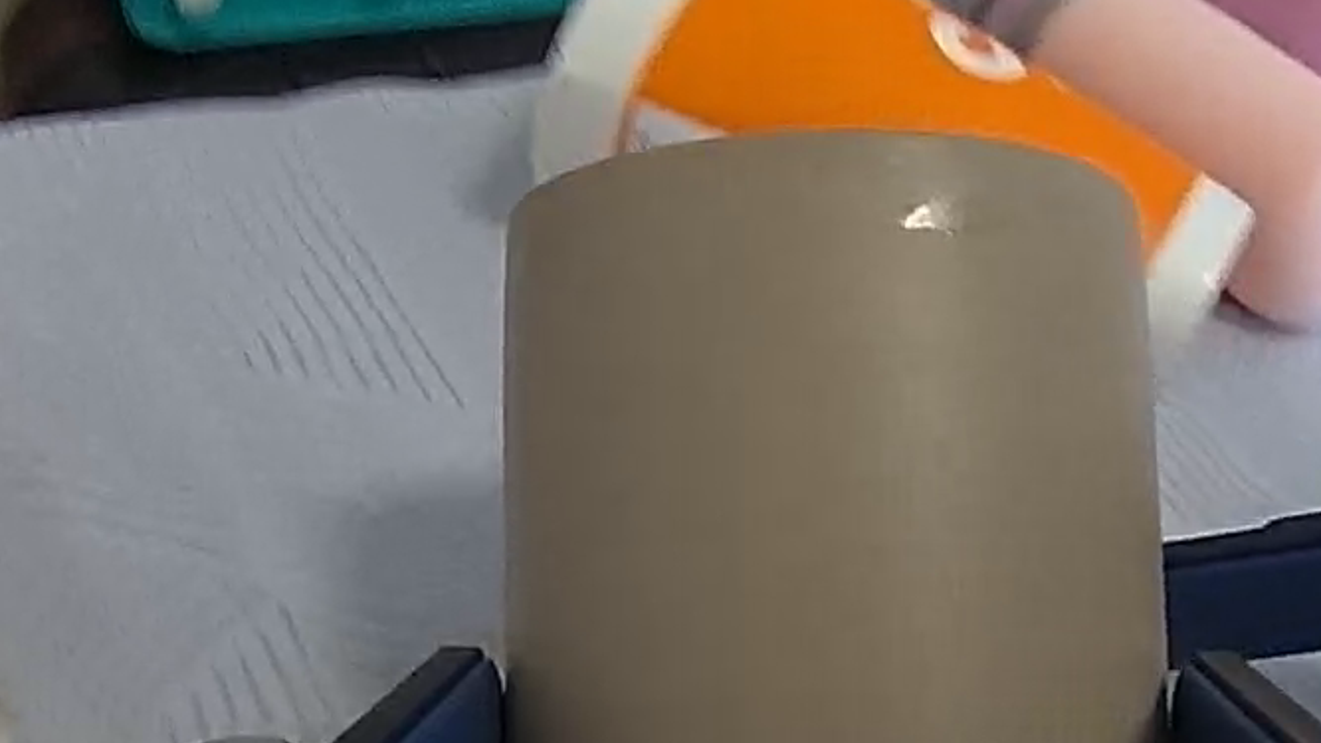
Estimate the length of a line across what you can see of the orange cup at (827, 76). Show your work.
Actual span ≈ 13.1 cm
Endpoints: (572, 7), (1218, 184)
Span in the image = √((1218 − 572)² + (184 − 7)²) = 670 px
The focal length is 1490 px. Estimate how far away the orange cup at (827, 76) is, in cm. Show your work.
Depth = focal length × actual span ÷ span in the image = 1490 × 13.1 ÷ 670 = 29.1 cm
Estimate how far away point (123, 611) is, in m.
0.21
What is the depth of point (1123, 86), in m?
0.36
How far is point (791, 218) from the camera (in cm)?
11.7
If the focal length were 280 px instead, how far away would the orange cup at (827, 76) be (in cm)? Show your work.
Depth = focal length × actual span ÷ span in the image = 280 × 13.1 ÷ 670 = 5.5 cm
